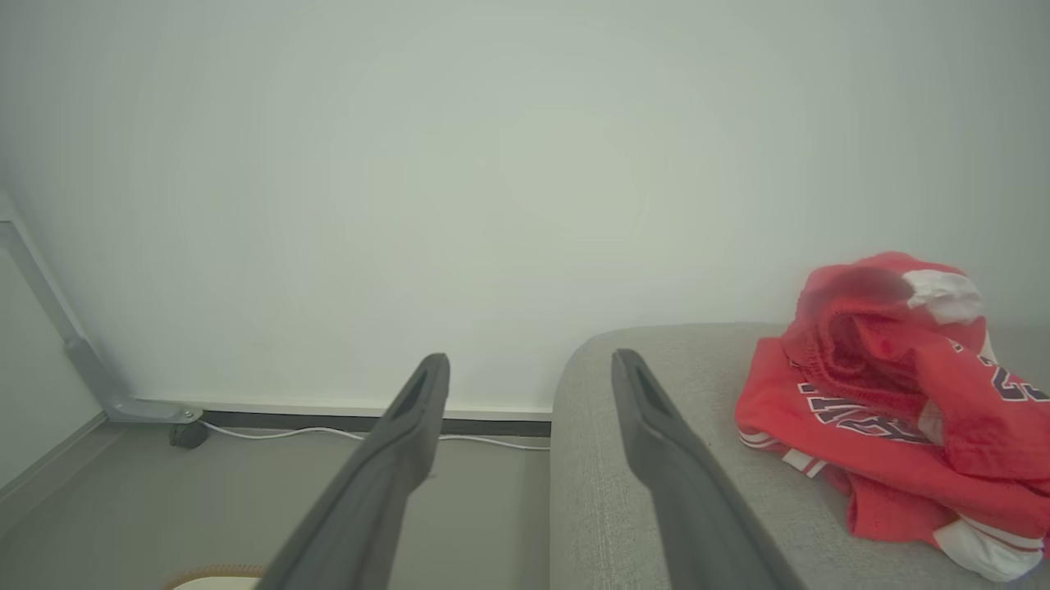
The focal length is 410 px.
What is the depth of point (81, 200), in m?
0.646
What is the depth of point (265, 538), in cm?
65.7
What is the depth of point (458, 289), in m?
0.696
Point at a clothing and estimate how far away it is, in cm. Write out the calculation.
Pixel: (894, 402)
Edges: (873, 539), (961, 272)
Apparent size = √((961 - 873)² + (539 - 272)²) = 281 px
Physical size ≈ 17.4 cm
Depth = focal length × physical size / apparent size = 410 × 17.4 / 281 = 25.4 cm
